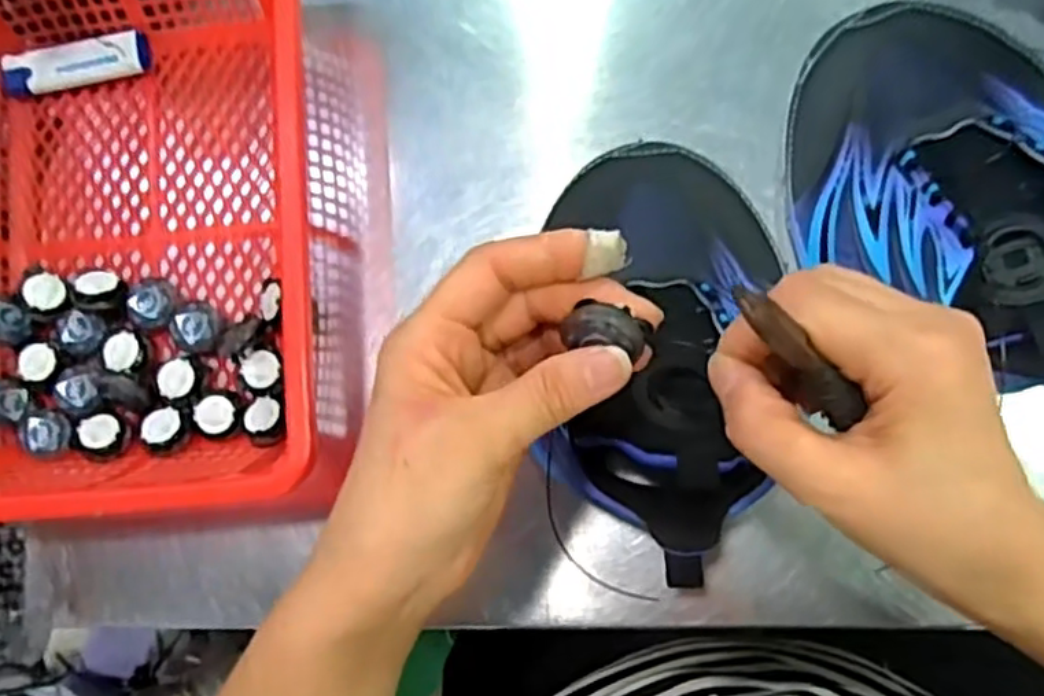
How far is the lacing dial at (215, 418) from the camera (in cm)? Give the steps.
Opposite edges: (191, 415), (238, 415)
Actual size ≈ 2.5 cm
Size in pixels = 238 - 191 = 47 px
Focal length ≈ 850 px
Depth = focal length × actual size / size in pixels = 850 × 2.5 / 47 = 45.2 cm
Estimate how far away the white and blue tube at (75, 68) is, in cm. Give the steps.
Opposite edges: (1, 81), (150, 49)
Actual size ≈ 8.5 cm
Size in pixels = √((150 - 1)² + (81 - 49)²) = 152 px
Depth = focal length × actual size / size in pixels = 850 × 8.5 / 152 = 47.5 cm
